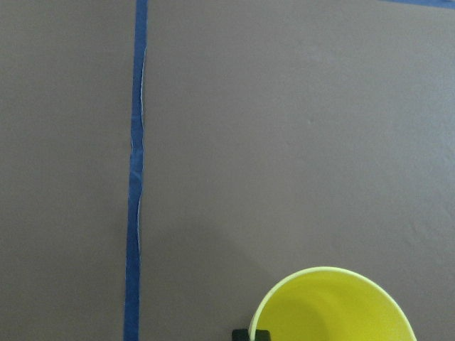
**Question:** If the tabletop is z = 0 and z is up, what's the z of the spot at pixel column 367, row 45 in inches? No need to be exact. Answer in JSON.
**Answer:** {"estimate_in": 0}

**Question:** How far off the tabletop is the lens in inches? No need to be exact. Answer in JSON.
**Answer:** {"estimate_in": 10}

